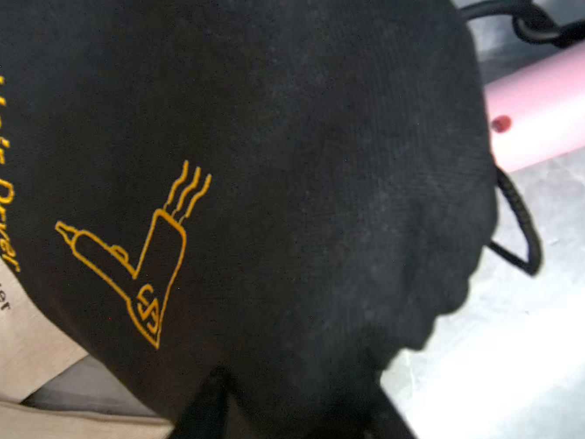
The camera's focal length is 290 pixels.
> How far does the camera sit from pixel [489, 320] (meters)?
0.134 m
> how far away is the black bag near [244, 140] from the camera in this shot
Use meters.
0.081 m
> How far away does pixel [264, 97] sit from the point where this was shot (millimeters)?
78 mm
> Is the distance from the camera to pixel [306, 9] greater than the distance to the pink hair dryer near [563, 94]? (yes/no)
no
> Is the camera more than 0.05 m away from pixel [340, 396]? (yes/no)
yes
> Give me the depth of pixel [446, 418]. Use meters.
0.141 m
